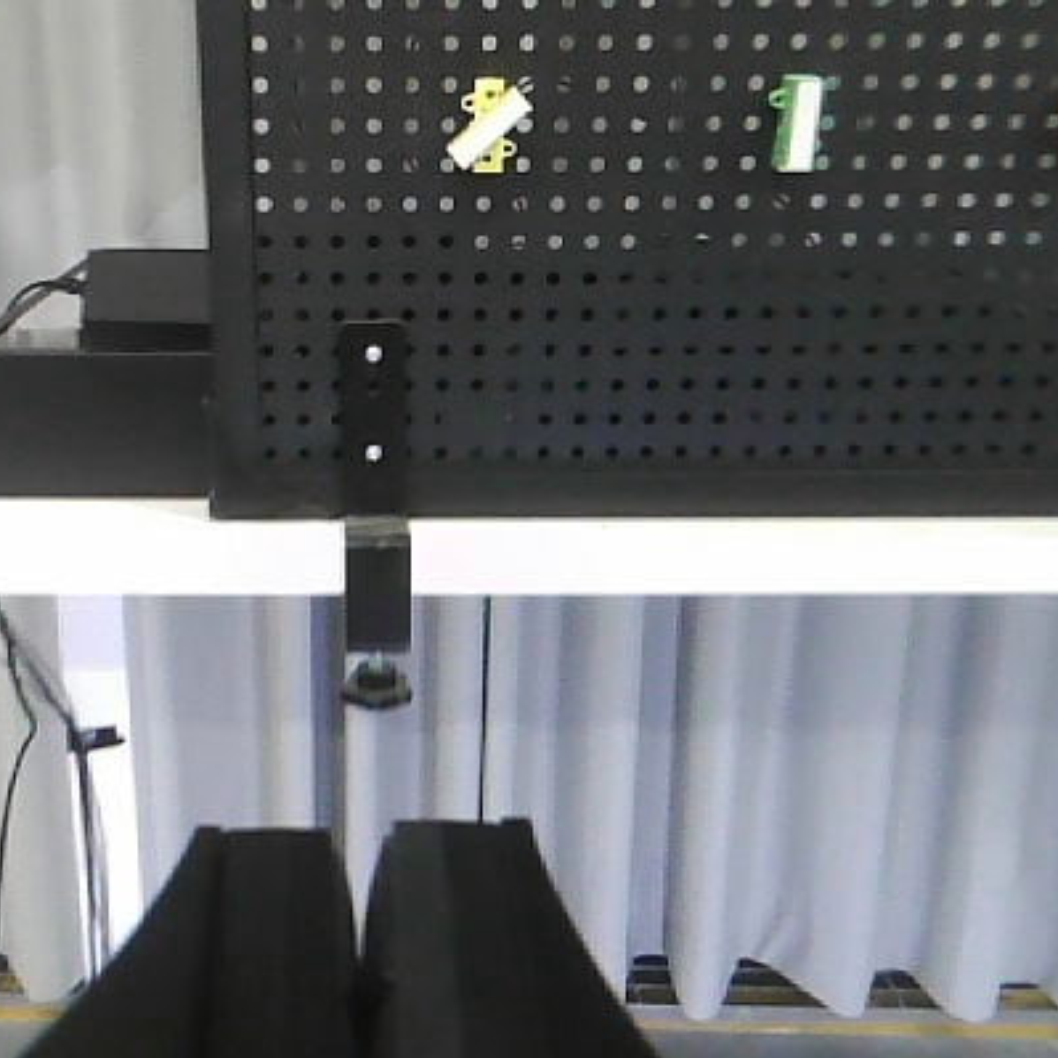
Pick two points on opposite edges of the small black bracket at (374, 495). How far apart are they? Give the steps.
Real size ~ 18.1 cm
Edge pixels: (372, 321), (377, 709)
Apparent size = sqrt((377 - 372)**2 + (709 - 321)**2) = 388 px
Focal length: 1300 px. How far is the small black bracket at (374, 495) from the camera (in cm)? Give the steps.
Distance = focal length * real size / apparent size = 1300 * 18.1 / 388 = 60.6 cm
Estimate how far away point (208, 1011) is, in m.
0.092
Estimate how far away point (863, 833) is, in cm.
143.6
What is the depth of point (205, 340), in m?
0.630
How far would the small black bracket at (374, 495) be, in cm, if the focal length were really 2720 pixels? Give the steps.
Distance = focal length * real size / apparent size = 2720 * 18.1 / 388 = 126.9 cm
